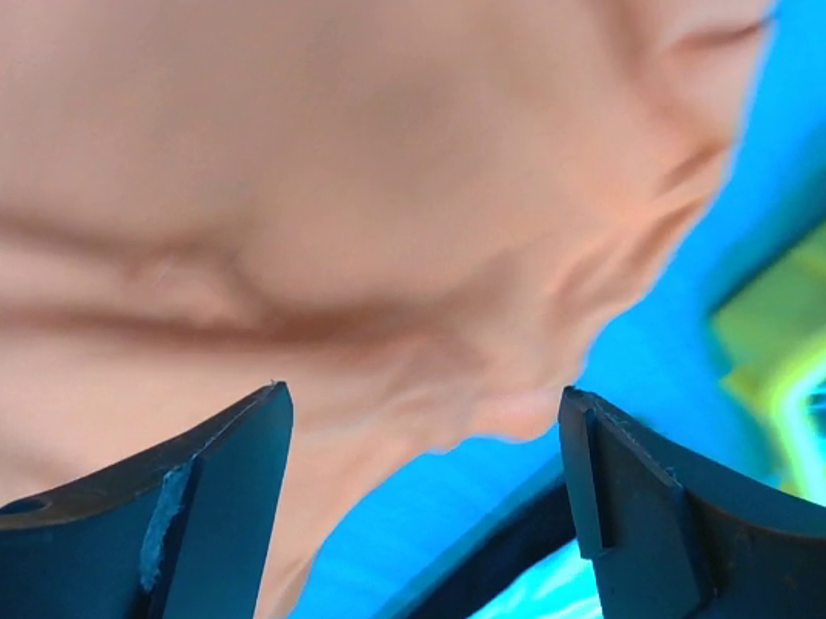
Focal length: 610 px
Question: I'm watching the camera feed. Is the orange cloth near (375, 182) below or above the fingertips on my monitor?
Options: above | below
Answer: above

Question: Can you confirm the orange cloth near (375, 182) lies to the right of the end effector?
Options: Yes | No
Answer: No

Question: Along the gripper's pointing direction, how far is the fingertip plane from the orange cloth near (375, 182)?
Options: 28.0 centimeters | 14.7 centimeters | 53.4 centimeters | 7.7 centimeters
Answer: 7.7 centimeters

